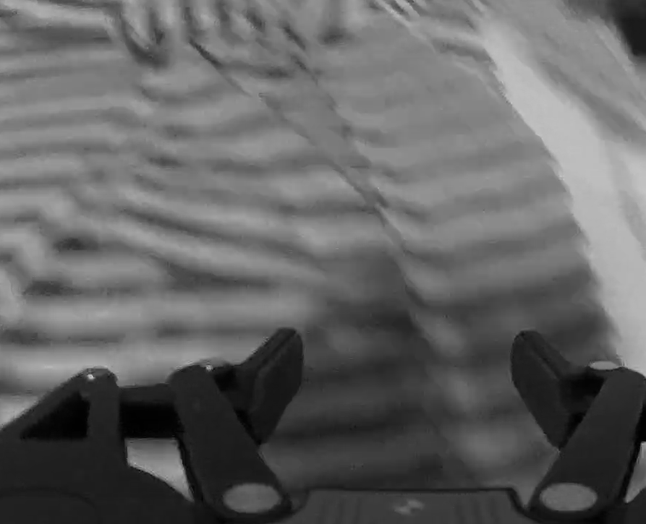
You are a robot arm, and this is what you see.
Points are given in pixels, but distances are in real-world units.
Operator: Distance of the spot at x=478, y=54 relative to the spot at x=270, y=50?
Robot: 11.3 centimeters
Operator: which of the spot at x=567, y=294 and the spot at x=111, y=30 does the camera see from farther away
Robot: the spot at x=111, y=30
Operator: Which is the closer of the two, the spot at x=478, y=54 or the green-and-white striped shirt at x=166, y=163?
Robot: the green-and-white striped shirt at x=166, y=163
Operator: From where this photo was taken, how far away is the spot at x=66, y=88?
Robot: 24.4 centimeters
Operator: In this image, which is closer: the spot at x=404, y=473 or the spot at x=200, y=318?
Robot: the spot at x=404, y=473
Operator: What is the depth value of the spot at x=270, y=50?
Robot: 22.8 centimeters
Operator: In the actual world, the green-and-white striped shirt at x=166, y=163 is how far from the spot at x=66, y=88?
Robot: 9.5 centimeters
